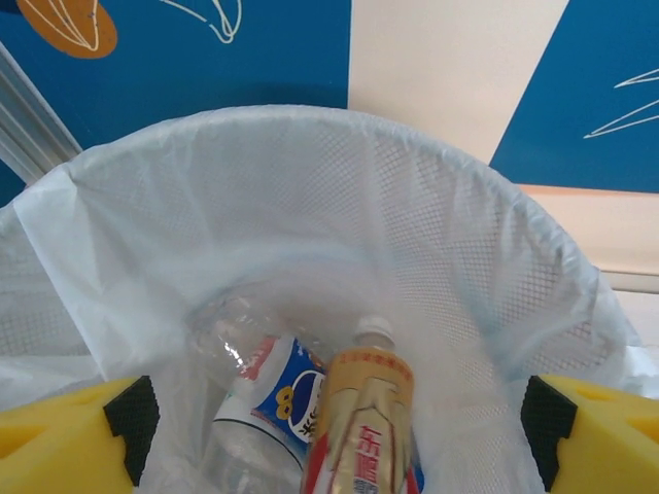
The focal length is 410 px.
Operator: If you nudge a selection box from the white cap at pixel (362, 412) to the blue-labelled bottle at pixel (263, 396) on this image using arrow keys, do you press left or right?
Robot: left
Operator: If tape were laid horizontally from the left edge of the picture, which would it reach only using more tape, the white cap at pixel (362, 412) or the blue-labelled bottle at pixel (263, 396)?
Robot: the white cap
